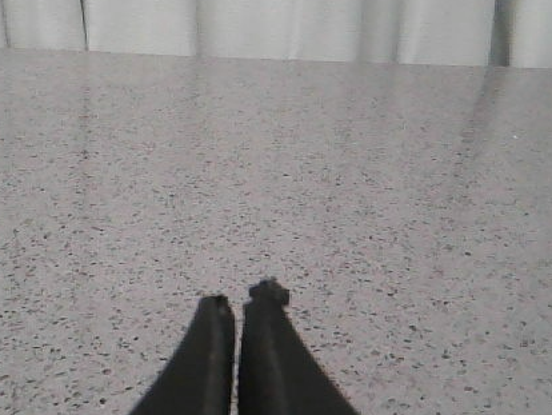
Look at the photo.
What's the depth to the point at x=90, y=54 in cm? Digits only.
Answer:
60.1
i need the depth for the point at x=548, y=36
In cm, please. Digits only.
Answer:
65.6
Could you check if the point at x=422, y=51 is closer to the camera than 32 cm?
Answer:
no
